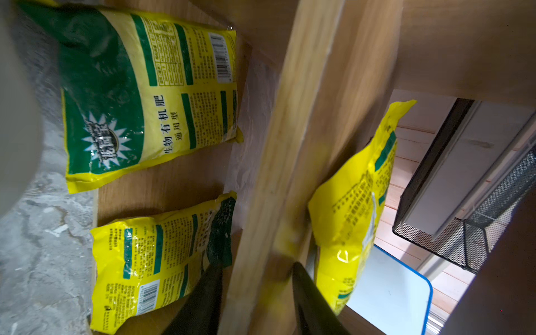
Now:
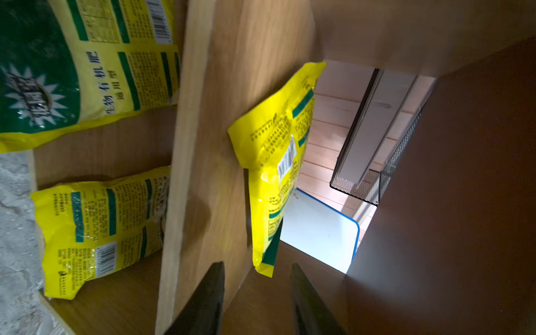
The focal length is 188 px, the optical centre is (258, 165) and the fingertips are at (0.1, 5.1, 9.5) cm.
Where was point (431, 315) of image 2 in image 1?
out of view
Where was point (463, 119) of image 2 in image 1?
out of view
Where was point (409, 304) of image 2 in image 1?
out of view
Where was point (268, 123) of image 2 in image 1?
[354, 188]
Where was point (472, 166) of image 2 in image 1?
out of view
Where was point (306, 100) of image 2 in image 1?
[389, 147]
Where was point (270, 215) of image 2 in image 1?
[340, 295]
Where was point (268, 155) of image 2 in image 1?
[350, 229]
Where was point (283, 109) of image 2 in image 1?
[367, 163]
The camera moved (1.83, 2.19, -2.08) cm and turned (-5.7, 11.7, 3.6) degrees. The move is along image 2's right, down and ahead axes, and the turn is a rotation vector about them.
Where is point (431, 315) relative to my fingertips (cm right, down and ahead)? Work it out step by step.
Match in image 1: out of view, so can't triangulate
Estimated depth ≈ 12.2 cm
Right of the camera ≈ 11.3 cm
Down from the camera ≈ 9.1 cm
Offset = (right, down, depth) − fingertips = (11.3, 9.1, 12.2) − (0.1, 5.1, 9.5) = (11.2, 4.0, 2.7) cm
Between the fingers? no
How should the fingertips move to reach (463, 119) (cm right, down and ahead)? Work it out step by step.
Match in image 1: out of view, so can't triangulate
Estimated depth ≈ 15.5 cm
Right of the camera ≈ 17.0 cm
Down from the camera ≈ -3.6 cm
Offset = (right, down, depth) − fingertips = (17.0, -3.6, 15.5) − (0.1, 5.1, 9.5) = (16.9, -8.7, 6.0) cm
Between the fingers? no
